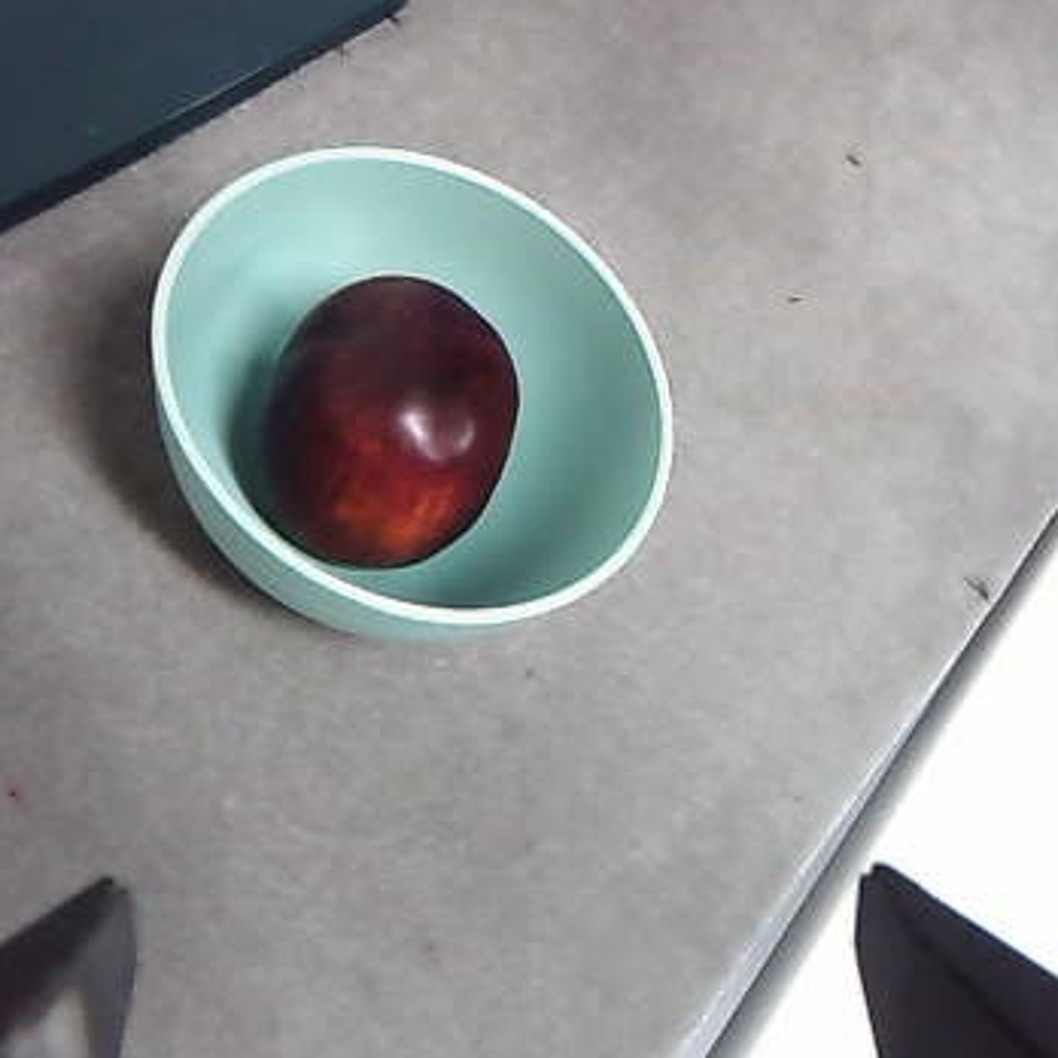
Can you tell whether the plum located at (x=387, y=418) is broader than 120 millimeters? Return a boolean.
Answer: false
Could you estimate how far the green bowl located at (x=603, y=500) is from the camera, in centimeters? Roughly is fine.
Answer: 34 centimeters
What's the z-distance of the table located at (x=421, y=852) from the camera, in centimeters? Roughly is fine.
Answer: 32 centimeters
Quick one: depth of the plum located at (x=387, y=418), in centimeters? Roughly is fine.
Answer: 30 centimeters
